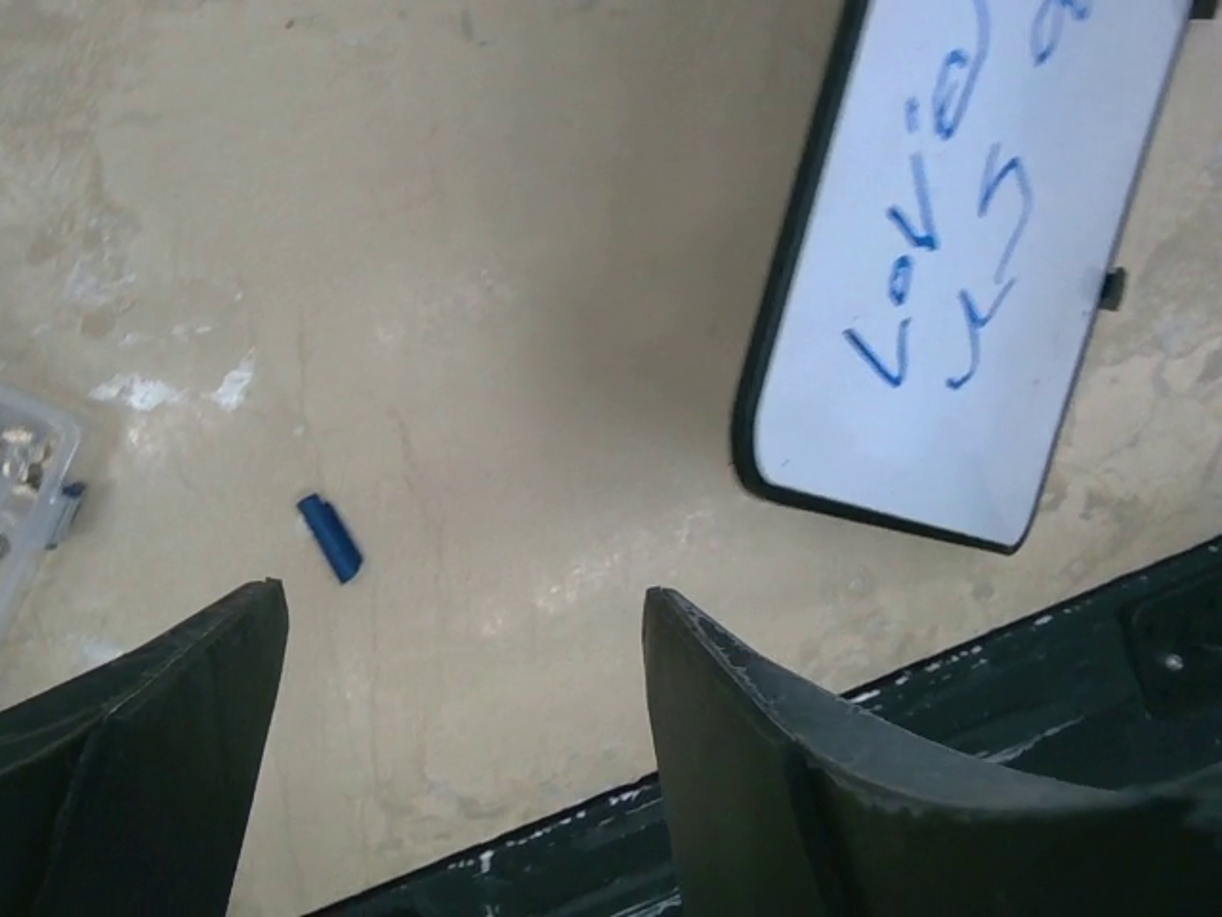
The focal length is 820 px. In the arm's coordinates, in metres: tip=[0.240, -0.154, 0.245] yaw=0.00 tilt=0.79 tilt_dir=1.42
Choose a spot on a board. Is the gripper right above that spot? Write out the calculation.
Board: at (988, 104)
Where the gripper would land: (401, 487)
Offset right in the image: about 0.183 m
Offset up in the image: about 0.137 m
Image right, in the arm's axes = (cos(yaw), sin(yaw)) = (cos(0.00), sin(0.00)) = (1.000, 0.000)
Image up, in the arm's axes = (-sin(yaw), cos(yaw)) = (0.000, 1.000)
Move = offset right * image right + offset up * image up = 0.183 * (1.000, 0.000) + 0.137 * (0.000, 1.000) = (0.183, 0.137) m
Target = tip + move = (0.240, -0.154) + (0.183, 0.137) = (0.423, -0.017) m
Distance to move = sqrt(0.183^2 + 0.137^2) = 0.229 m
Lined up (within 0.02 m)? 0.229 >= 0.02, so no
